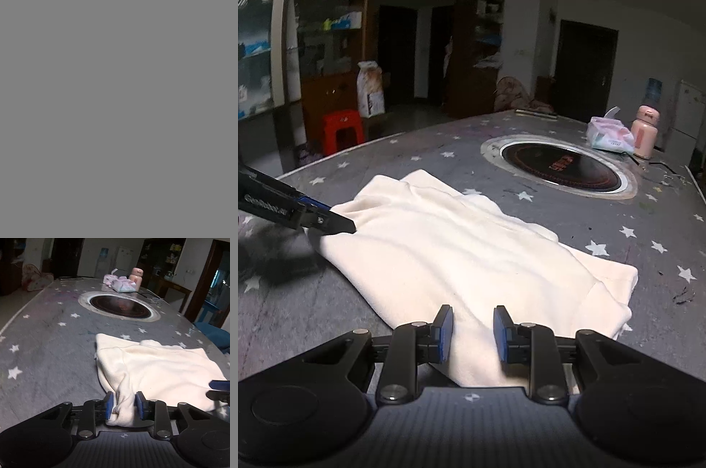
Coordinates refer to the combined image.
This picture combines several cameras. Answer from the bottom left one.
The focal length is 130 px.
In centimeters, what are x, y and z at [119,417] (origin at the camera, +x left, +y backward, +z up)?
(-0.4, -12.7, -6.6)

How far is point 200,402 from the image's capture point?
162mm

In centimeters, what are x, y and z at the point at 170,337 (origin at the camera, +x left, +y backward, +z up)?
(-15.5, -35.7, 4.7)

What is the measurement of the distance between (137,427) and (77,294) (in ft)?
1.74

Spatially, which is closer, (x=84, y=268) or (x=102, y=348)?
(x=102, y=348)

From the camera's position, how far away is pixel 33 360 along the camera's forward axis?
0.623 ft

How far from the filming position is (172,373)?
0.640 ft

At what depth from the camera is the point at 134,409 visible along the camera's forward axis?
0.443 ft

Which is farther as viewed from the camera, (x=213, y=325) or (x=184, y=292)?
(x=213, y=325)

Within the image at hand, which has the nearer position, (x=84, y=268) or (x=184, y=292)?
(x=184, y=292)

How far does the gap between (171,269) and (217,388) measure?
3.53m

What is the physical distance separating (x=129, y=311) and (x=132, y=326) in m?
0.13

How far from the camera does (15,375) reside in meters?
0.16

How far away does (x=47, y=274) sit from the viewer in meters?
2.69

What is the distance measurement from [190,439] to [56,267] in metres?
4.98

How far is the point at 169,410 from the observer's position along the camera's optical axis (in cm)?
8.7

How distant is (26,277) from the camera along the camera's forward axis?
8.609ft
